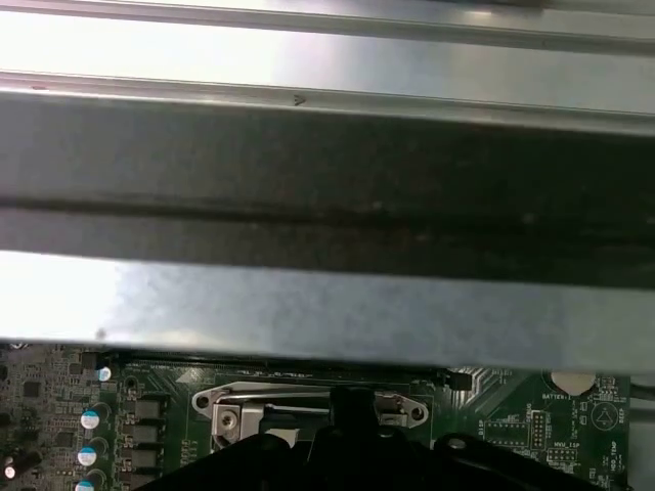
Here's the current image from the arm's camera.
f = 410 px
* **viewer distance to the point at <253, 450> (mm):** 100
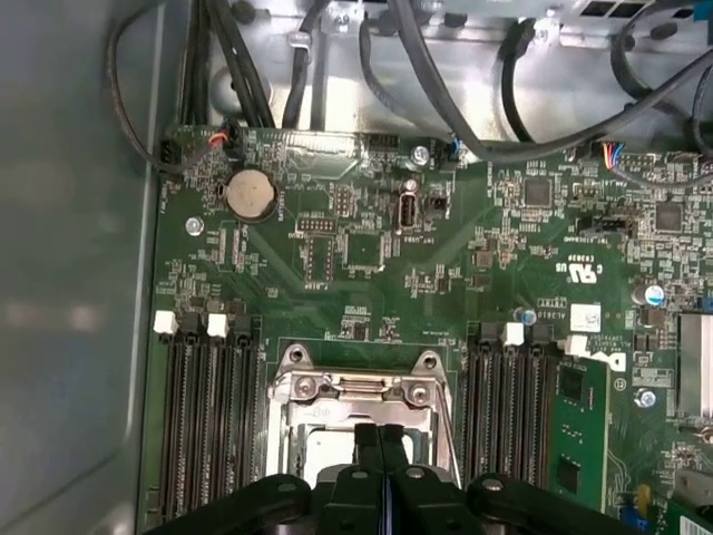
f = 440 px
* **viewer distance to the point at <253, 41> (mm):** 210
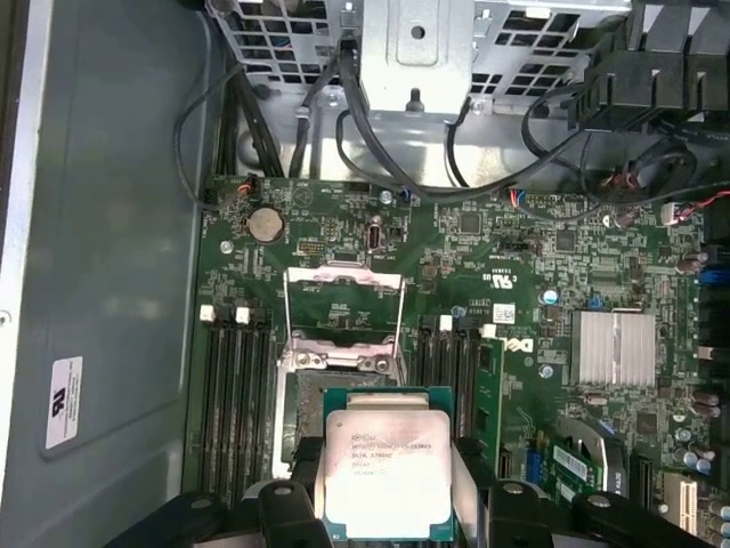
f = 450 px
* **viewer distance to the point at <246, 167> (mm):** 293
